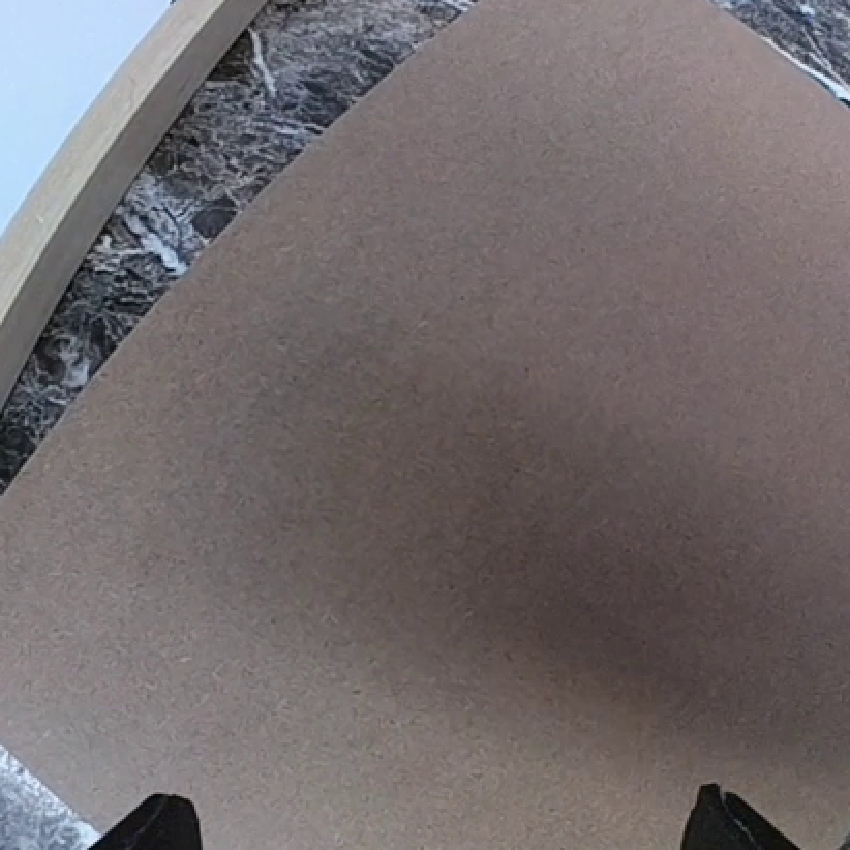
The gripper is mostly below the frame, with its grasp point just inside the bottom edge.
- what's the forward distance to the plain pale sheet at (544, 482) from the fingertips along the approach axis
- I'd say 132 mm.
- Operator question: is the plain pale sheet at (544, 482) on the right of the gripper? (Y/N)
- Y
